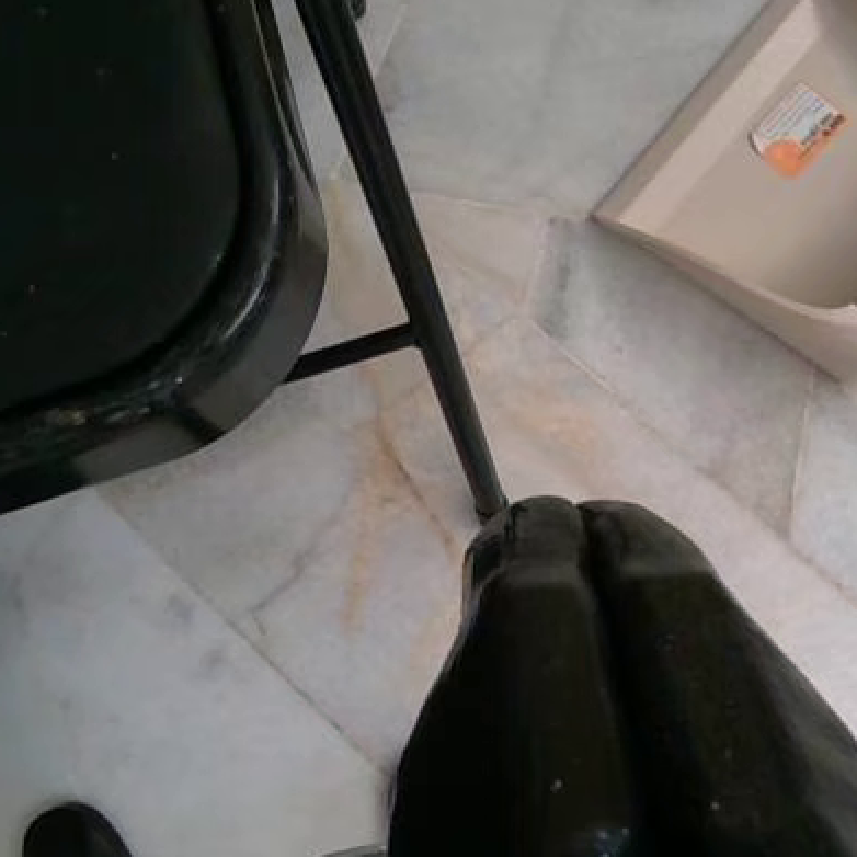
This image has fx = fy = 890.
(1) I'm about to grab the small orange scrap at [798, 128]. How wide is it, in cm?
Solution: 4.3 centimeters
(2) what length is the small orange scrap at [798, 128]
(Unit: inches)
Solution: 2.4 inches
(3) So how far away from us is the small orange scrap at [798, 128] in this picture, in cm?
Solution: 64.2 centimeters
